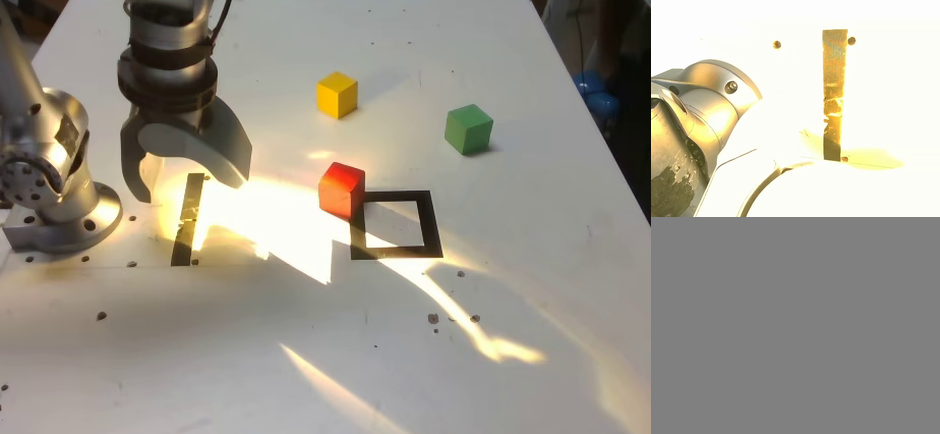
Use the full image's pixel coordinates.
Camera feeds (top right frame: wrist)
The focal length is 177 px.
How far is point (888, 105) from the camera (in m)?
0.165
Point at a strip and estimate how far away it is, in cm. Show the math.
Pixel: (834, 94)
Opposite edges: (823, 94), (843, 95)
Apparent size = √((843 − 823)² + (95 − 94)²) = 20 px
Physical size ≈ 1.9 cm
Distance from the camera = focal length × physical size / apparent size = 177 × 1.9 / 20 = 16.8 cm
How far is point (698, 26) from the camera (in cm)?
16.8
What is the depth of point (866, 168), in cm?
21.5
